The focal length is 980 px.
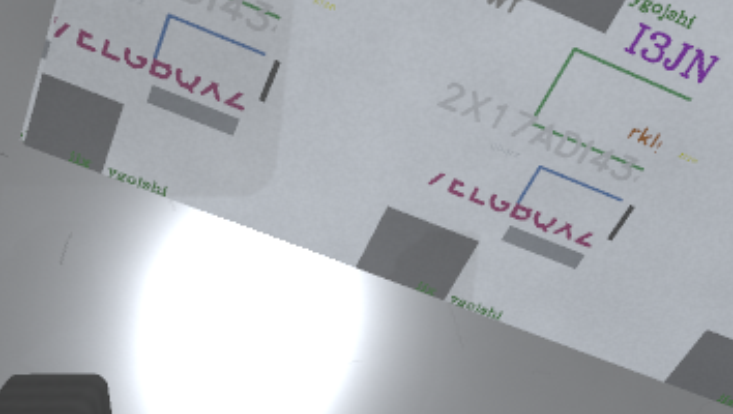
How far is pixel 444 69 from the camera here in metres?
0.152

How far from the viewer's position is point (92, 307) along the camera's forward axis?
0.213 m

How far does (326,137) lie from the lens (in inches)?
6.32

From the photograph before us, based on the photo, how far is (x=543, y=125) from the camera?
0.156m
